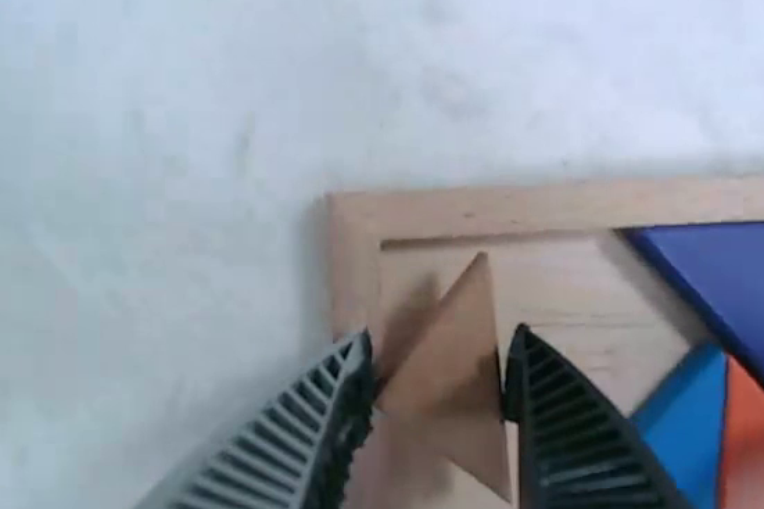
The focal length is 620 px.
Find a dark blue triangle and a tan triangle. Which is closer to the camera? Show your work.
Dark blue triangle: pixel (753, 278), depth ≈ 13.5 cm
Tan triangle: pixel (443, 393), depth ≈ 11.4 cm
Depths: 11.4 < 13.5
Answer: tan triangle
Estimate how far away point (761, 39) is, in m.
0.141
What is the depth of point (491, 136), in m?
0.132
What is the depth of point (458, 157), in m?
0.131
